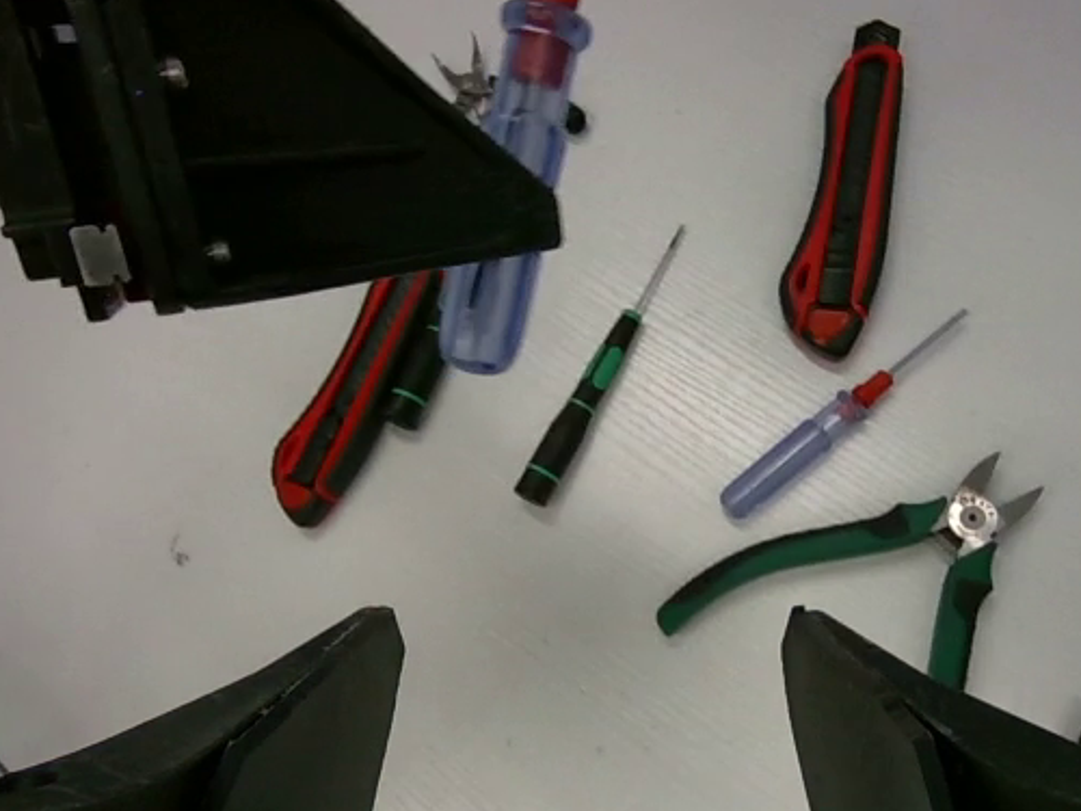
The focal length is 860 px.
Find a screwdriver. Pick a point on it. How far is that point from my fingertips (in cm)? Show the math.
Where the fingertips would meet: at (587, 628), depth: about 14.9 cm
Screwdriver: at (833, 424), depth: about 34.9 cm
Forward = object depth - fingertip depth = 34.9 - 14.9 = 20.0 cm
Right of the fingertips: about 10.1 cm
Down from the fingertips: about -5.5 cm
Total distance = sqrt(forward^2 + right^2 + down^2) = sqrt(20.0^2 + 10.1^2 + (-5.5)^2) = 23.1 cm
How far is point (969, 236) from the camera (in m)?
0.360
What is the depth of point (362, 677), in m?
0.127
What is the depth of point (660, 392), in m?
0.380
